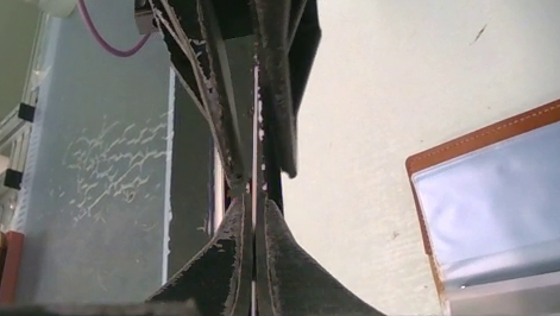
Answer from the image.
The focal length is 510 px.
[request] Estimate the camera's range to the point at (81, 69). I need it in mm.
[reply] 749 millimetres
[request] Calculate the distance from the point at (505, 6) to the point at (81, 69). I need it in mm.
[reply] 617 millimetres
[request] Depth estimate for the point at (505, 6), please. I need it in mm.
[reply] 311 millimetres
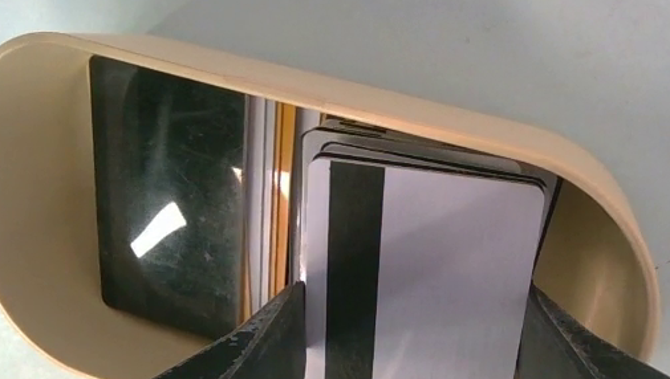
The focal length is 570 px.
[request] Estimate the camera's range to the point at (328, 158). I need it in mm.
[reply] 132 millimetres
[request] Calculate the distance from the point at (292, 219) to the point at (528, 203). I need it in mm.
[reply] 78 millimetres
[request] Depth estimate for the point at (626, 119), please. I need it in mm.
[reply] 142 millimetres
